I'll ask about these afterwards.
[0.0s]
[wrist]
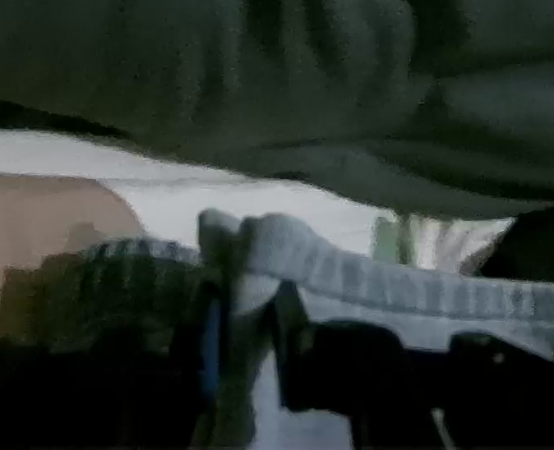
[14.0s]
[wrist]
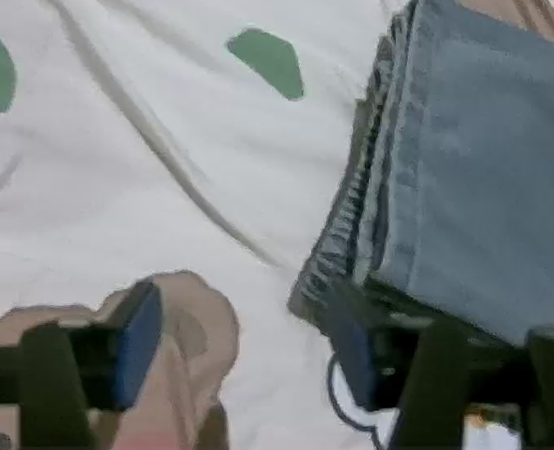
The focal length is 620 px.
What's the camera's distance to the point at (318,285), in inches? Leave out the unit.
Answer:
13.5
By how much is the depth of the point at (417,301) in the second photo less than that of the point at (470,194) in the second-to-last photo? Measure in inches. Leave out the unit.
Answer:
3.3
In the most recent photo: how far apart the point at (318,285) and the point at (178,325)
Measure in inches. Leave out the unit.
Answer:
3.1
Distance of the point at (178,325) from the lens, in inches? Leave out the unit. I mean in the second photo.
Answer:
13.1
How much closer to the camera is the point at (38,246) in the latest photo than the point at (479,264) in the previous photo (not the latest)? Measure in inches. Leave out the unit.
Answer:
2.6
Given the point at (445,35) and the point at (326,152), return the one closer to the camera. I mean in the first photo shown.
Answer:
point at (445,35)
